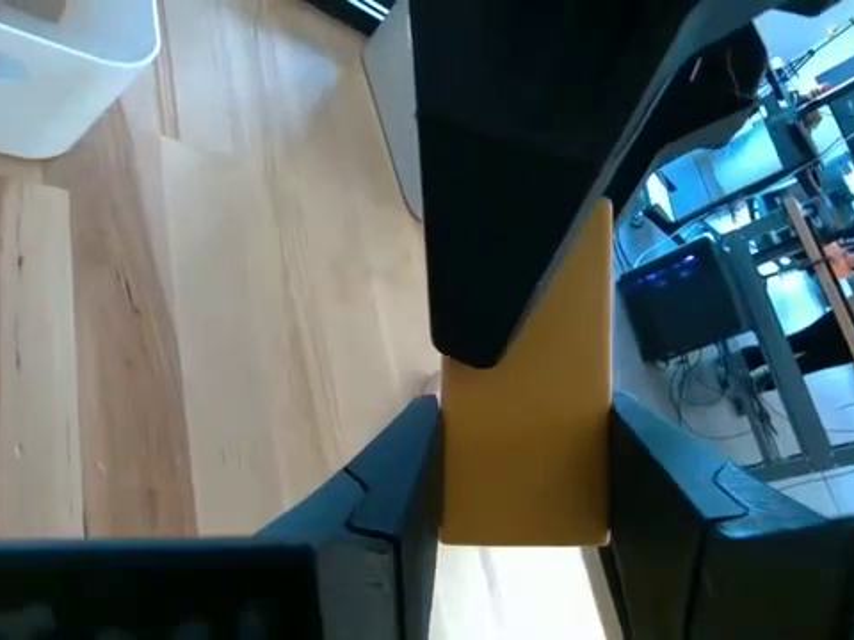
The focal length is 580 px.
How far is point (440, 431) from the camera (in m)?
0.096
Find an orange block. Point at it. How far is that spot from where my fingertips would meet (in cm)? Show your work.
Where the fingertips would meet: at (517, 420), depth ≈ 10.9 cm
Orange block: at (531, 392), depth ≈ 9.6 cm
Forward = object depth - fingertip depth = 9.6 - 10.9 = -1.3 cm
Right of the fingertips ≈ 0.1 cm
Down from the fingertips ≈ -0.7 cm
Straight-line distance = √(forward² + right² + down²) = √((-1.3)² + 0.1² + (-0.7)²) = 1.5 cm
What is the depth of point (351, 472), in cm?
7.4
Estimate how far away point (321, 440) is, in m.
0.320
